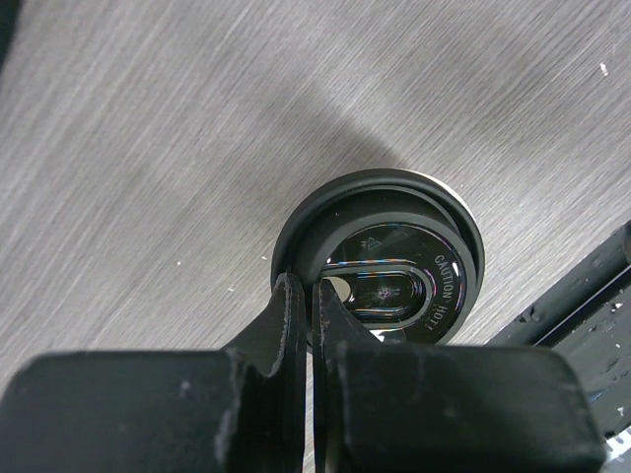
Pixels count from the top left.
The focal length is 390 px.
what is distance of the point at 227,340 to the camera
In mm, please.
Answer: roughly 293 millimetres
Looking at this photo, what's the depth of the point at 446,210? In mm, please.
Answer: roughly 148 millimetres
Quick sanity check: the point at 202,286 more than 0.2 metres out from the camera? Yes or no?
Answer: yes
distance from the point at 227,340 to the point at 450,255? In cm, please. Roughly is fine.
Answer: roughly 20 centimetres
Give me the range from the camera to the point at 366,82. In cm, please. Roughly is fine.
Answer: roughly 24 centimetres
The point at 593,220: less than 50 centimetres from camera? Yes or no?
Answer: yes
